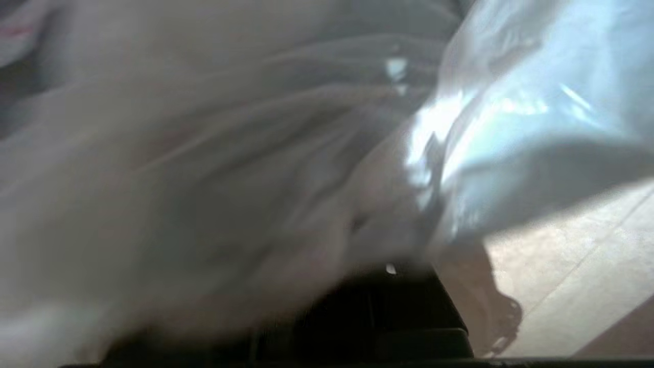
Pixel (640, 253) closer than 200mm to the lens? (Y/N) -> N
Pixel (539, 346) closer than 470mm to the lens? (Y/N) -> N
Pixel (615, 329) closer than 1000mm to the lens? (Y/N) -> Y
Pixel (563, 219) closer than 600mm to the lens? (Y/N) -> Y
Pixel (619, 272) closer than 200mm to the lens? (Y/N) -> N
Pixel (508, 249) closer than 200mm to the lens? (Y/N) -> N
